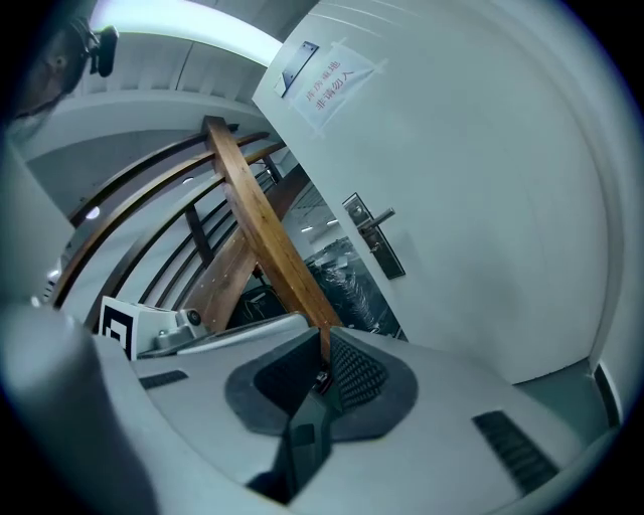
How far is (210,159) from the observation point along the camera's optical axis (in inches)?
29.35

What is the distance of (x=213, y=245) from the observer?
6.071 ft

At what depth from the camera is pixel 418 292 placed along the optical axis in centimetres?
47.9

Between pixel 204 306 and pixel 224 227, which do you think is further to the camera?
pixel 224 227

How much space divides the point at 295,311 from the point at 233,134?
1.56 meters

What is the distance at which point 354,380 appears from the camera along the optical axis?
2.94 inches

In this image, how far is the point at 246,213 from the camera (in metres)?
0.72

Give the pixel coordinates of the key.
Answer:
(322, 380)

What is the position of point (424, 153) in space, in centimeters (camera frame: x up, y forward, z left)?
(28.5, 32.3, -27.9)

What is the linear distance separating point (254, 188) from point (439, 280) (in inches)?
38.21

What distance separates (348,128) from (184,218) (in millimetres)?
2384

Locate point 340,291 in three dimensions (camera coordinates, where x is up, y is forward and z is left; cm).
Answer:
(-28.1, 122.2, -15.0)

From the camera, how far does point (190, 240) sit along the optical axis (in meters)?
1.66

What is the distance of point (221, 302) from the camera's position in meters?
0.60

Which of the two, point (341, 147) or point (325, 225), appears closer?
point (341, 147)

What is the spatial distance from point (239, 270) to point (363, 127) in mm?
802

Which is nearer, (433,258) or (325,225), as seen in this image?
(433,258)

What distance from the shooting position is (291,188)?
4.230 ft
